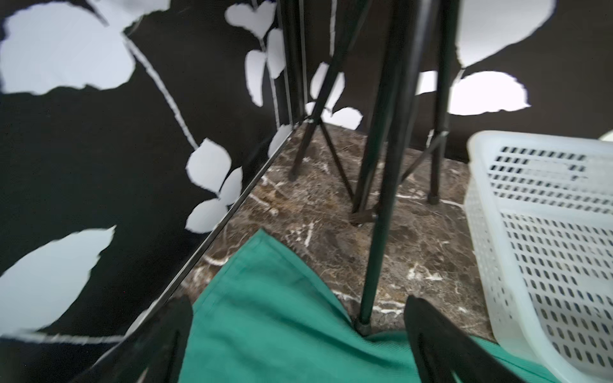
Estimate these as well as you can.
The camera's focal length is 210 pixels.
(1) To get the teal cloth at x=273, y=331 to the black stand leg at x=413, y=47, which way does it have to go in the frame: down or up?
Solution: Up.
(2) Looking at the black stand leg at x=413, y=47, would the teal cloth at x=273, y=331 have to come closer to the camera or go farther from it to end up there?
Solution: Closer.
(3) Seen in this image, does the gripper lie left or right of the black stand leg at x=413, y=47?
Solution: Left.
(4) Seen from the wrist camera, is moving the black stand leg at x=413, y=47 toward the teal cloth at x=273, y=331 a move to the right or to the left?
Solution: Left.
